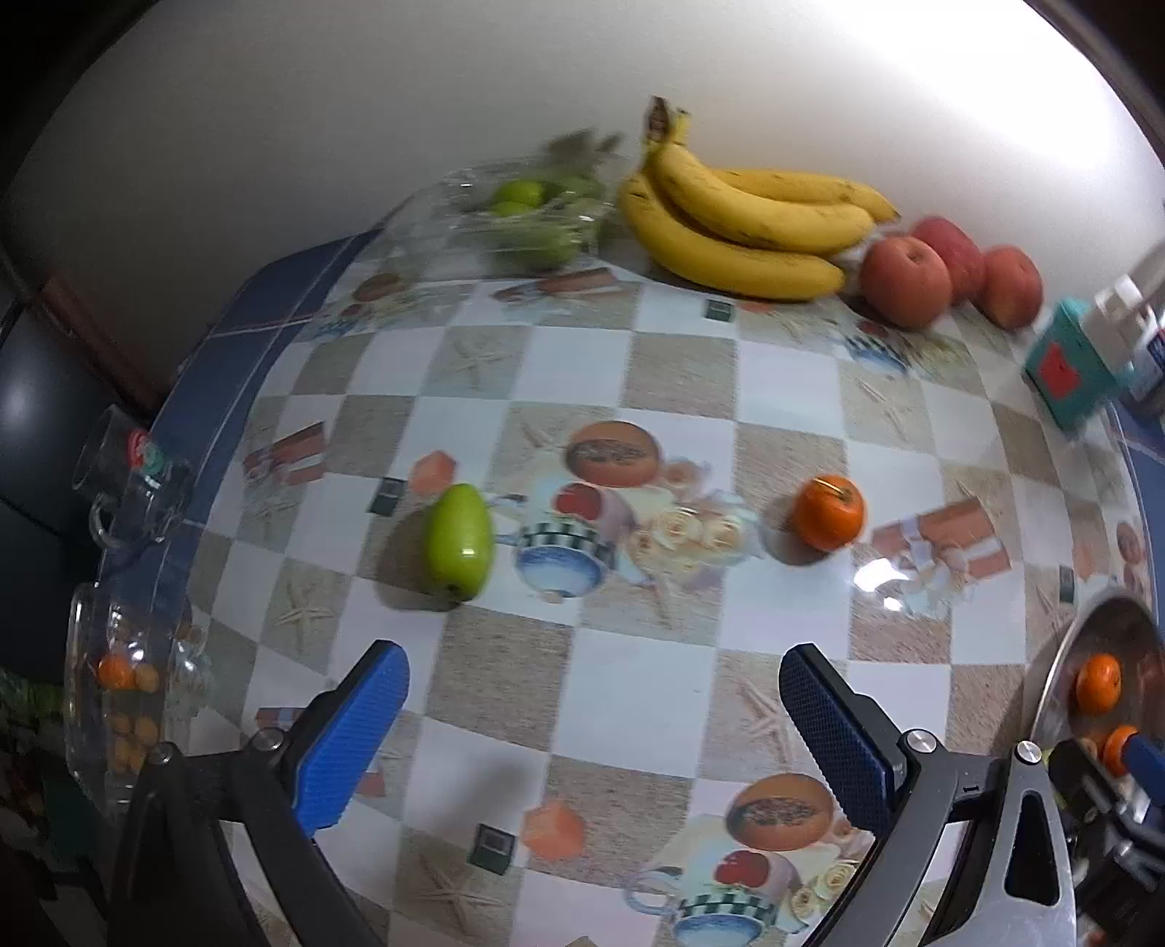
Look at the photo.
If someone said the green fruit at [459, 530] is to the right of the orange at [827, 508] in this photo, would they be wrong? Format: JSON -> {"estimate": "yes"}
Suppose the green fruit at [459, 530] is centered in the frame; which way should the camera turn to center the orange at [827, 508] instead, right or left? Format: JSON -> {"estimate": "right"}
